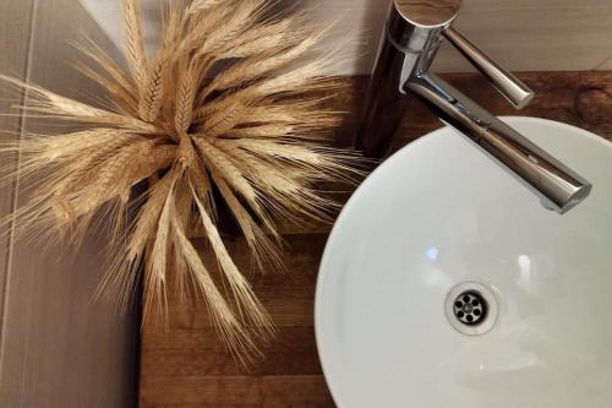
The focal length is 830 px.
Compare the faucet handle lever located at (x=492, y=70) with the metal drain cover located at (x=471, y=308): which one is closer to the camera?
the faucet handle lever
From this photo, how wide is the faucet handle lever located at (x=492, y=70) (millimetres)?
14 mm
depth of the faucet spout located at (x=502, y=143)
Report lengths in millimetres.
695 mm
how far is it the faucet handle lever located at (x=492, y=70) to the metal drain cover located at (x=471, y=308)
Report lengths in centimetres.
34.6 cm
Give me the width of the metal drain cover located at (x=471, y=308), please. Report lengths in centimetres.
6.2 cm
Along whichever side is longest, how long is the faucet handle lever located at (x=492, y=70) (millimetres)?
91 mm
